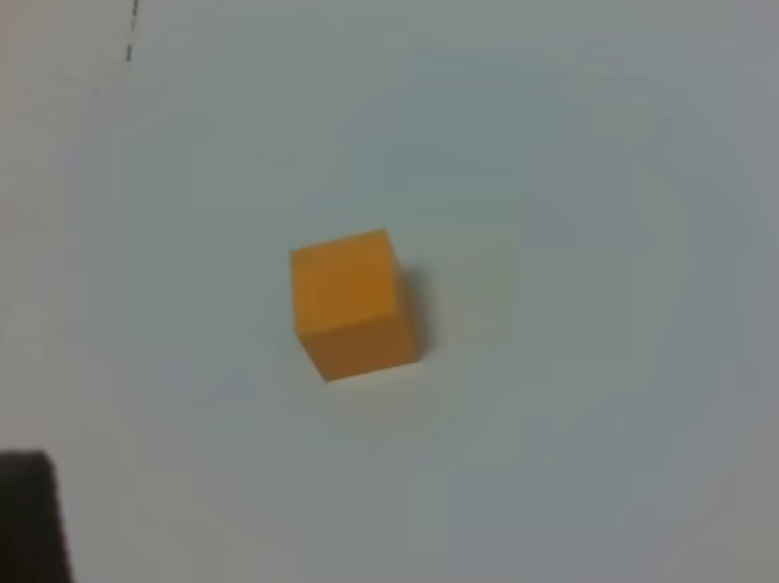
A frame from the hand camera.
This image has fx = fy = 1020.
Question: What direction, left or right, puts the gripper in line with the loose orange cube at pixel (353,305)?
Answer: left

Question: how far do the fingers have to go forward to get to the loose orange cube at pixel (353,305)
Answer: 24.2 cm

